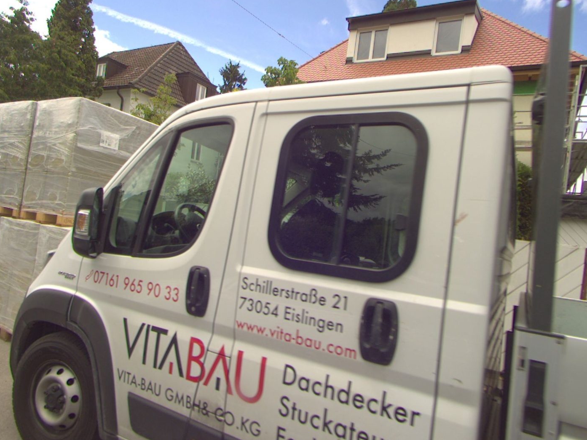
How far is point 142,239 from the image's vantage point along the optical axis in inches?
86.4

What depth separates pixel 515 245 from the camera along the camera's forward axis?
1515 millimetres

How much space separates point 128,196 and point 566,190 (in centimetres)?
202

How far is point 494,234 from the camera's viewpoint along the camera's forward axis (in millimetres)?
1383

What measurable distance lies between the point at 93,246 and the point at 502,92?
75.2 inches

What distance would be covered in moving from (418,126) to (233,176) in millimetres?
830

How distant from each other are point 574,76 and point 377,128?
0.61 meters

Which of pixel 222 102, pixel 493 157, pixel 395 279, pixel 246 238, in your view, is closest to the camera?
pixel 493 157

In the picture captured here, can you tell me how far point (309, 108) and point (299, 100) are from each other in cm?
13

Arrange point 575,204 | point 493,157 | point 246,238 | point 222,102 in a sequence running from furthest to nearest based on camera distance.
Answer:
point 222,102 > point 246,238 > point 575,204 > point 493,157

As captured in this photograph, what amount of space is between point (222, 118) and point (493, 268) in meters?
1.34

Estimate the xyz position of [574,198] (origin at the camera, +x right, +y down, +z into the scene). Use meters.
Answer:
(0.83, -0.06, 1.26)

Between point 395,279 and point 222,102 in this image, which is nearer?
point 222,102

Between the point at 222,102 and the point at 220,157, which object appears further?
the point at 222,102

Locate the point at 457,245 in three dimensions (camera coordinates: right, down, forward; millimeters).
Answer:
(485, 73, 1263)

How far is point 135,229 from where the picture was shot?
2254mm

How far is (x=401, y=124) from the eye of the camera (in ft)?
5.15

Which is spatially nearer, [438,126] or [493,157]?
[493,157]

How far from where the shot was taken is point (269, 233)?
1.75m

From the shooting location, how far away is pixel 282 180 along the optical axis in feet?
5.77

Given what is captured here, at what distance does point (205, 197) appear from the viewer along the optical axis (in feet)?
5.46

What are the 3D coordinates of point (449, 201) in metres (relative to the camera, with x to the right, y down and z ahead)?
(0.55, -0.06, 1.50)

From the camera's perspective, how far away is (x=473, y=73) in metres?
1.40
